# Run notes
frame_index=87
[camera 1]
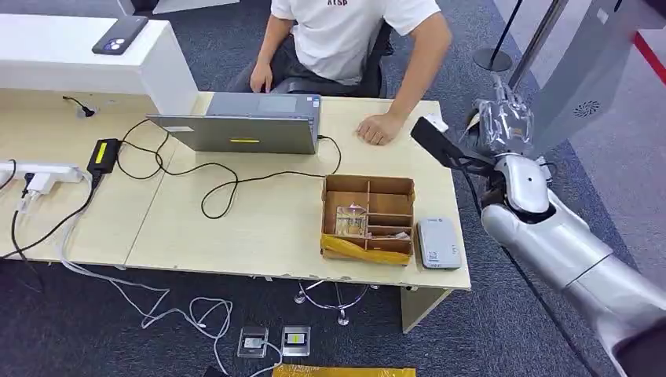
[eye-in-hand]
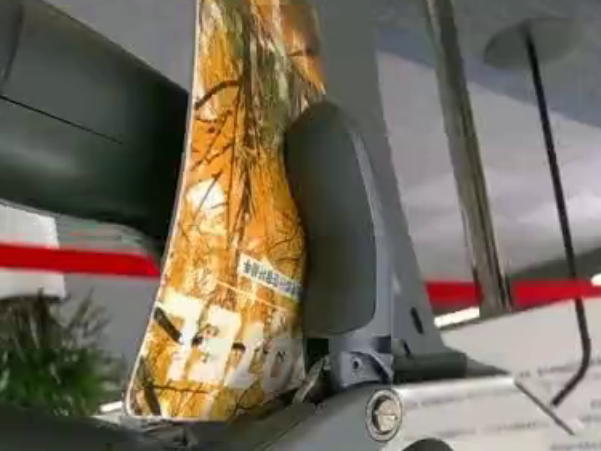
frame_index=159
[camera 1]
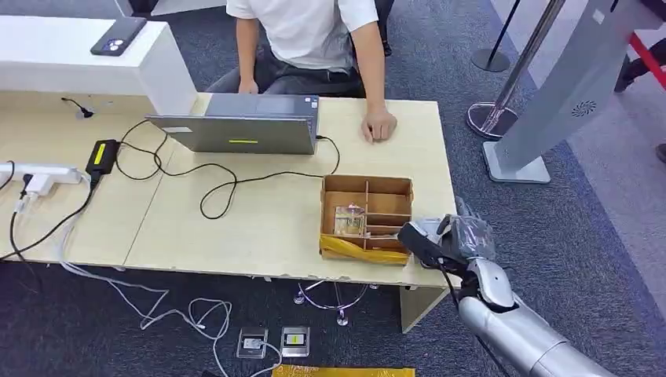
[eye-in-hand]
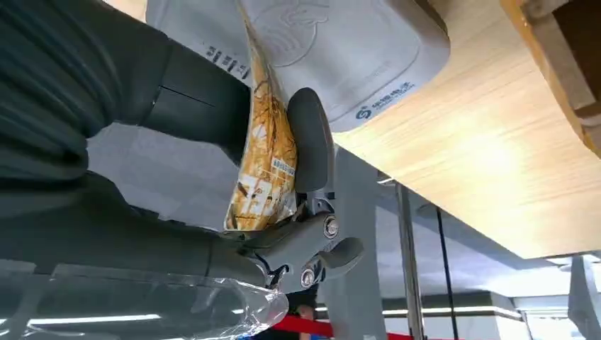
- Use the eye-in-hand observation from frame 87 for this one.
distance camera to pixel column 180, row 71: 2.10 meters.
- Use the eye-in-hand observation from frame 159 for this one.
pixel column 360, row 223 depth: 1.27 meters.
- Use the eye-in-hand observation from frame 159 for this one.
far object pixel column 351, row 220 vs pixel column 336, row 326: Pixel column 351, row 220.
